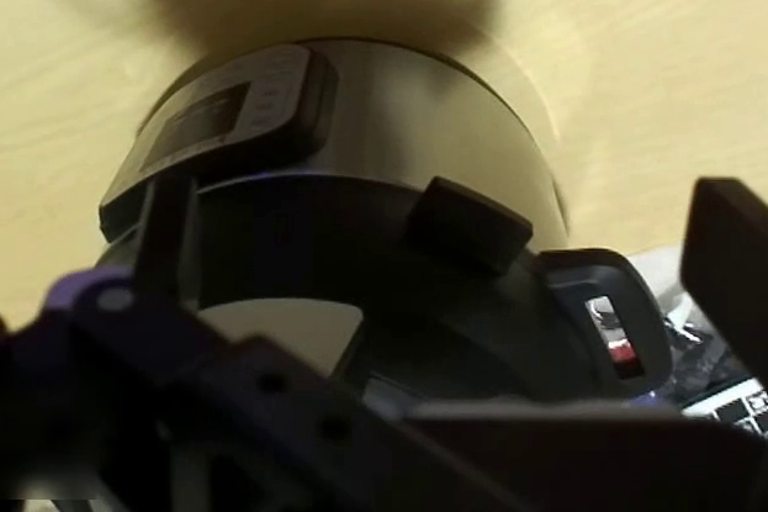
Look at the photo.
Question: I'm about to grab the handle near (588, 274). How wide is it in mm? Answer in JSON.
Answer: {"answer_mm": 36}

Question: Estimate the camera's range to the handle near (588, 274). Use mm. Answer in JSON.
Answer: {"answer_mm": 393}

